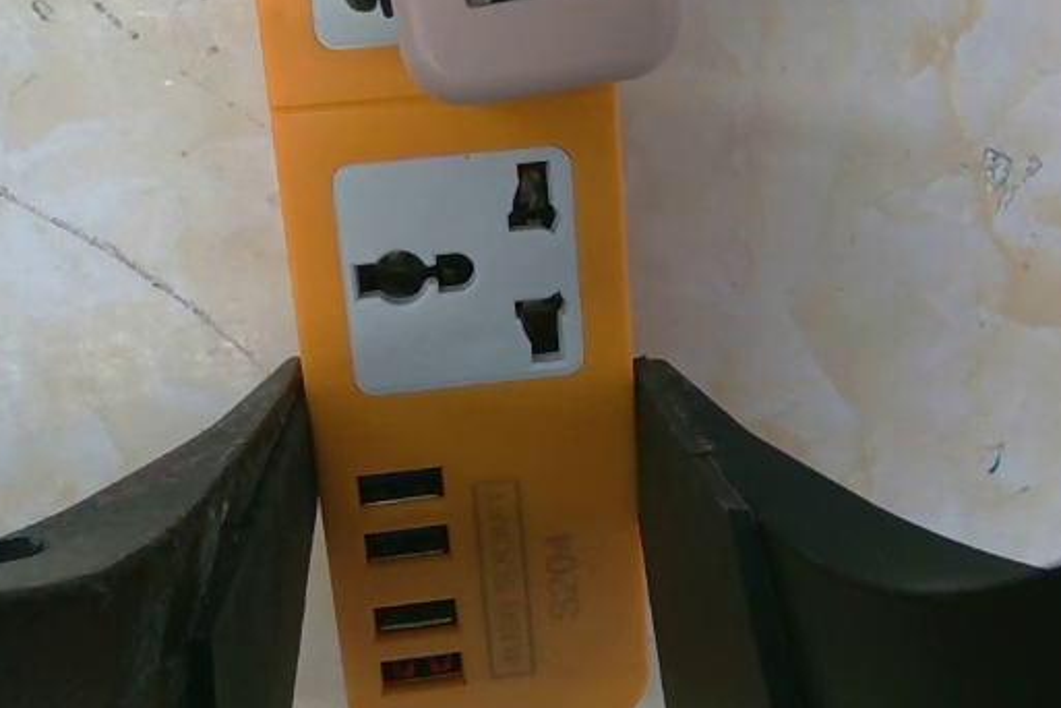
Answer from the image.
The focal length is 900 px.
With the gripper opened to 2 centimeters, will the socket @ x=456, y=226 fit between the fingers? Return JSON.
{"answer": false}
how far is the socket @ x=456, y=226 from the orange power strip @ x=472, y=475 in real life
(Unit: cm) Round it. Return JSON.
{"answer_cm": 4}
